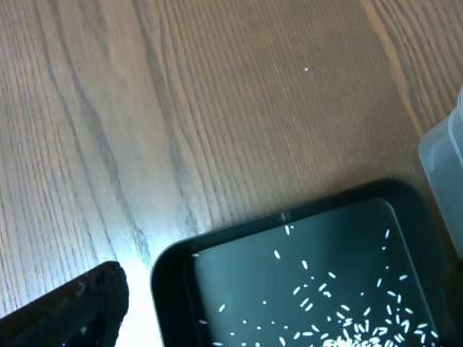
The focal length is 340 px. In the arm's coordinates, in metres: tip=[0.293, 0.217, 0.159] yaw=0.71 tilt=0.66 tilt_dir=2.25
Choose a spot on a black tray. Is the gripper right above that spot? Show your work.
Black tray: at (218, 269)
Going straight down, the gripper lands at: (276, 246)
Error right in the picture ~ -0.043 m
Error up in the picture ~ -0.017 m
Picture right, in the arm's axes = (cos(yaw), sin(yaw)) = (cos(0.71), sin(0.71)) = (0.758, 0.652)
Picture up, in the arm's axes = (-sin(yaw), cos(yaw)) = (-0.652, 0.758)
Move = error right * picture right + error up * picture up = -0.043 * (0.758, 0.652) + (-0.017) * (-0.652, 0.758) = (-0.022, -0.041) m
New position = tip + move = (0.293, 0.217) + (-0.022, -0.041) = (0.271, 0.176) m
Length of the move = sqrt((-0.022)**2 + (-0.041)**2) = 0.047 m
Lined up (within 0.02 m)? 0.047 >= 0.02, so no
